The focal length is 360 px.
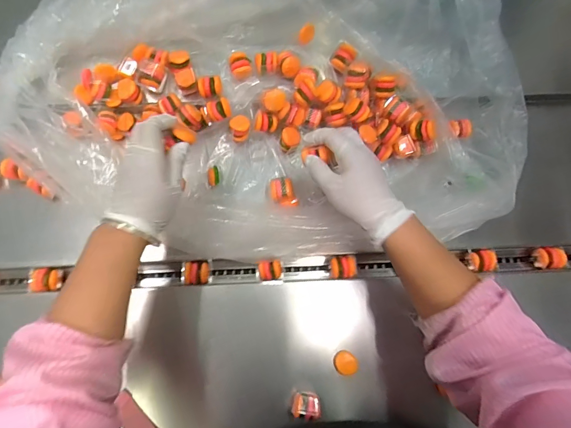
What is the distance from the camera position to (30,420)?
255 mm

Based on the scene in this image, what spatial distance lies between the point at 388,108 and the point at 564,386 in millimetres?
366

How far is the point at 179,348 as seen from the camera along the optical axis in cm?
55.9

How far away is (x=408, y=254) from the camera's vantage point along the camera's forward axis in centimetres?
38.3

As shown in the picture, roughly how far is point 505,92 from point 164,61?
473 millimetres

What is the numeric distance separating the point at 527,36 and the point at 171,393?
1278 millimetres

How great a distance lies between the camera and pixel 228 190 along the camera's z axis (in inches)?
19.83

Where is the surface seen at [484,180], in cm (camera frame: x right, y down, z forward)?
(26.7, -4.5, 50.2)

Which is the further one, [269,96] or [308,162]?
[269,96]

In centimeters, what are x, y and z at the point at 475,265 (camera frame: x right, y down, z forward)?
(26.9, 7.4, 52.9)

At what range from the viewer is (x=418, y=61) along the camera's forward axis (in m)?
0.582

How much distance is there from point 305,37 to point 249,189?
236 mm

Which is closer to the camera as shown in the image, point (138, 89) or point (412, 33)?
point (138, 89)

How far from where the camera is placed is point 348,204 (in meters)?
0.403

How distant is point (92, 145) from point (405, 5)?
19.51 inches

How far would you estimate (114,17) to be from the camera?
0.440 m

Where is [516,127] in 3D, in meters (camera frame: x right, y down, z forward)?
(0.315, -0.119, 0.513)

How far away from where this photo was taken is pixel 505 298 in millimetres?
373

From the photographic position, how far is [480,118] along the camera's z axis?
0.566 m

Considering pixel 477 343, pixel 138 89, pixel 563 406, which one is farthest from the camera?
pixel 138 89

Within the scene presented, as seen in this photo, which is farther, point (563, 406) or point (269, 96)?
point (269, 96)

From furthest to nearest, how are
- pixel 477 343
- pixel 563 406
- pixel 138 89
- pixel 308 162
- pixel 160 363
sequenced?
pixel 160 363, pixel 138 89, pixel 308 162, pixel 477 343, pixel 563 406

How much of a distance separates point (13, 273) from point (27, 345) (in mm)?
288
